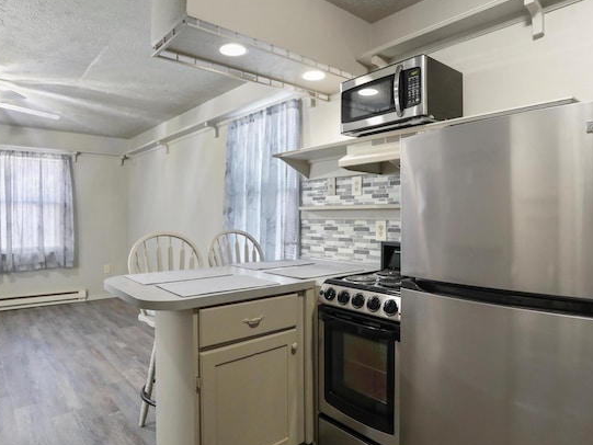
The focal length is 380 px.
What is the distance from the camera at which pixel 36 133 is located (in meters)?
5.00

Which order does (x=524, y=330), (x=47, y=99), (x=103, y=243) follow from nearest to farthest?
(x=524, y=330) → (x=47, y=99) → (x=103, y=243)

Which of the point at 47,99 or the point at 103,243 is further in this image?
the point at 103,243

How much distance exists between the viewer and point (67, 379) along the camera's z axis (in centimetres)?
274

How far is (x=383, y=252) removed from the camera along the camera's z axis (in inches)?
86.8

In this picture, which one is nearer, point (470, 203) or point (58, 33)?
point (470, 203)

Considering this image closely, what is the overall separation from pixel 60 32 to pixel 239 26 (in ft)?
4.79

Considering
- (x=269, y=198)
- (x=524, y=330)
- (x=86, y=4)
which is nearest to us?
(x=524, y=330)

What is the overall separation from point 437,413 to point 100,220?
5.52 meters

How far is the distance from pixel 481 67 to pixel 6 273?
18.9 ft

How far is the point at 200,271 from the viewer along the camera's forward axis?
2.11m

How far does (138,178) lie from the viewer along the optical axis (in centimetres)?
554

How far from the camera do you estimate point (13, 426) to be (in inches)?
82.9

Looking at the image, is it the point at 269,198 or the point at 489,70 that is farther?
the point at 269,198

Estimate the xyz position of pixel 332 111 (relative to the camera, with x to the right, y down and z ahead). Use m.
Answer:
(0.25, -0.78, 2.62)

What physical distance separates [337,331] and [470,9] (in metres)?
1.71

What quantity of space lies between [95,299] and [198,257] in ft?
12.5

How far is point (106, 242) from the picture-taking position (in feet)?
18.6

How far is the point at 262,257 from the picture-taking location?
2.85 metres

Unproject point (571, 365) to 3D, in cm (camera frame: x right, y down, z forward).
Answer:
(74, 38, 105)

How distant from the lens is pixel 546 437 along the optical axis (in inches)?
43.3

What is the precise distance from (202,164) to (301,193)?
1.68m

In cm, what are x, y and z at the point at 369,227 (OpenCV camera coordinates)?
(45, 3, 236)
